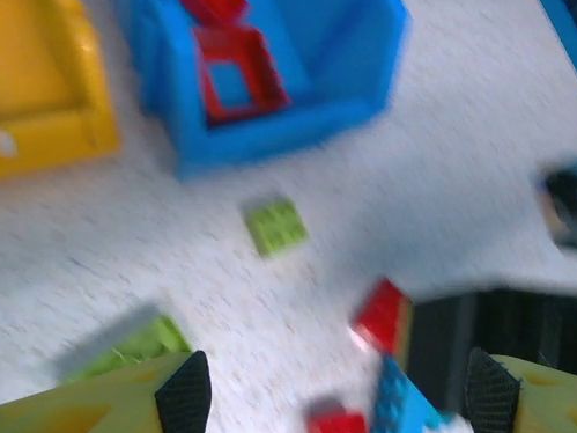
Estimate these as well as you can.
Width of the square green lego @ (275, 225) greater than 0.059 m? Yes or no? No
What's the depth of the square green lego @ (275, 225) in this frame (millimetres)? Roughly 301 mm
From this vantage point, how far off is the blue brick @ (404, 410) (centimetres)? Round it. Roughly 29 cm
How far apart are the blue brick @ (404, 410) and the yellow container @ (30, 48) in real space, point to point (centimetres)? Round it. Roughly 33 cm
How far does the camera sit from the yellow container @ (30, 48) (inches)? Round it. Roughly 11 in
